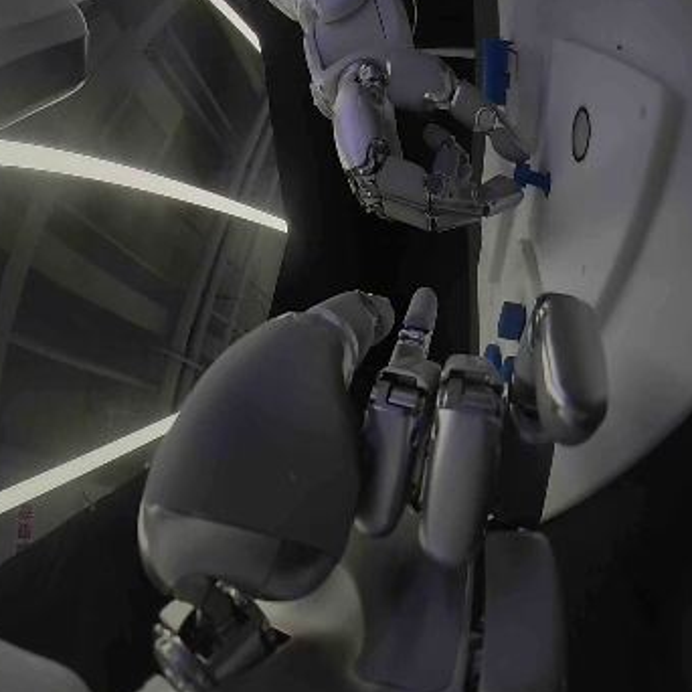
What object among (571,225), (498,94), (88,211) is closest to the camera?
(571,225)

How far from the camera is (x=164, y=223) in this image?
2157mm

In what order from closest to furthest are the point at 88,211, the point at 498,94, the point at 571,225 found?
the point at 571,225, the point at 498,94, the point at 88,211

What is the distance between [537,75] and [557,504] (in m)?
0.22

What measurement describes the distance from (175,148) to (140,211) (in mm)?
616

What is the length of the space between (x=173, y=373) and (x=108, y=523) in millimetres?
1988

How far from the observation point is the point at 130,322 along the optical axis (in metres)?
1.95

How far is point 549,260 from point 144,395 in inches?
114.51

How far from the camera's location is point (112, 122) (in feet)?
4.45

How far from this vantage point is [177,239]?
2.35 metres

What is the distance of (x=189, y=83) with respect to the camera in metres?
1.93

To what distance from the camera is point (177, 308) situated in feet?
8.18

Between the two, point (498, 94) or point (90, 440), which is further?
point (90, 440)

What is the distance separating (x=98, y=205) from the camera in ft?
4.77

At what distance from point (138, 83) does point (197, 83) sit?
2.356 ft

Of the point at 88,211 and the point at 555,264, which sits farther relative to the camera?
the point at 88,211

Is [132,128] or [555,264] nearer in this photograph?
[555,264]

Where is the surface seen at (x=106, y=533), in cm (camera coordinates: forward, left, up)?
(62.6, 78.7, -51.7)

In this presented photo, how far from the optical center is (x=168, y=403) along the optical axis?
7.712ft

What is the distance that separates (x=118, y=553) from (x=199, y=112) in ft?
9.91

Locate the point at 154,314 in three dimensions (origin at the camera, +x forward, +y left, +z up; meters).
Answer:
(2.217, 1.807, 0.225)

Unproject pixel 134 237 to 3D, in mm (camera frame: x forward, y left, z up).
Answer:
(1855, 1804, 732)

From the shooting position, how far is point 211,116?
92.05 inches
